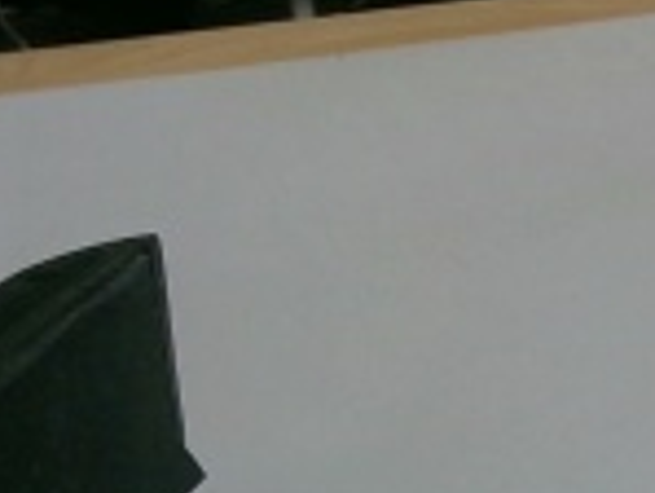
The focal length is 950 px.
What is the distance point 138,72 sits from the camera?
1.609 feet

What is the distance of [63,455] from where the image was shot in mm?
77

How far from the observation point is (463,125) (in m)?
0.387

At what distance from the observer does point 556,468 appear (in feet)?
0.775

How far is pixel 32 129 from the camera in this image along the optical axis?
1.343 ft

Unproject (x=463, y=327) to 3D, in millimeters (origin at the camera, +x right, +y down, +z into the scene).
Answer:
(41, 24, 284)

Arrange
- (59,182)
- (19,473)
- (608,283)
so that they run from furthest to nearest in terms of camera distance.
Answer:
1. (59,182)
2. (608,283)
3. (19,473)

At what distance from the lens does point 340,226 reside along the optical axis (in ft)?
1.097

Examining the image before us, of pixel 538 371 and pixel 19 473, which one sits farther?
pixel 538 371

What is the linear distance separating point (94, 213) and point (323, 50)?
7.41 inches

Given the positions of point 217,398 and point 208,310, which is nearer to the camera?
point 217,398

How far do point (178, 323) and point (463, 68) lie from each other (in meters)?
0.199

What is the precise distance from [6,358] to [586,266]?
0.254m

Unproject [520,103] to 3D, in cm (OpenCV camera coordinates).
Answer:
(8.3, -6.1, 40.0)

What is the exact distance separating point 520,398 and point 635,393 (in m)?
0.032

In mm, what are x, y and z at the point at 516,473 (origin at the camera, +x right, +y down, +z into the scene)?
(48, 57, 236)

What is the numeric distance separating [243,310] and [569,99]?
180 mm

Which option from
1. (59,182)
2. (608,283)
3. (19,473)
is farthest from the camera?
(59,182)

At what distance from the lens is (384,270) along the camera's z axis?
1.022ft

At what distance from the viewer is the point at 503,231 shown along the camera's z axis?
1.061ft

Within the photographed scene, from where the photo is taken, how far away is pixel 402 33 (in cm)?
51.5

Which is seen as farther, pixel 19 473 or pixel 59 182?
pixel 59 182

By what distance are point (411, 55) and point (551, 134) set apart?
0.096 metres
